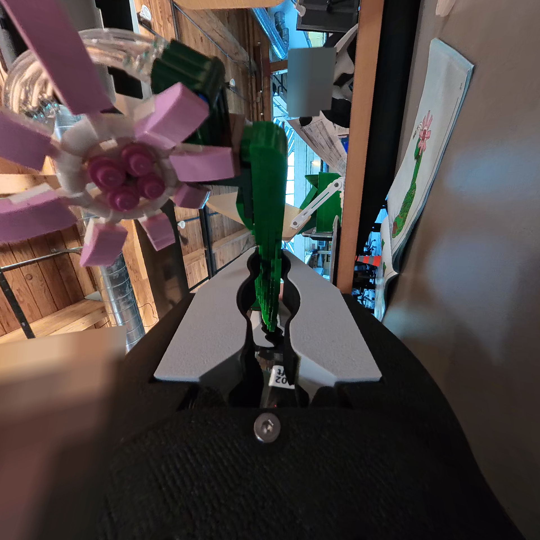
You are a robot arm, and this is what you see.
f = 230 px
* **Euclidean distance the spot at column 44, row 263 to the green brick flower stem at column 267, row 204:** 2969 mm
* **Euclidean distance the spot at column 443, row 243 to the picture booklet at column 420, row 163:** 112 mm
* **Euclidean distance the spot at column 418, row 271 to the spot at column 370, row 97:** 300 mm
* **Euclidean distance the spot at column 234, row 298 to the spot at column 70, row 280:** 3065 mm
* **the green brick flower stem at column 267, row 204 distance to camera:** 90 mm
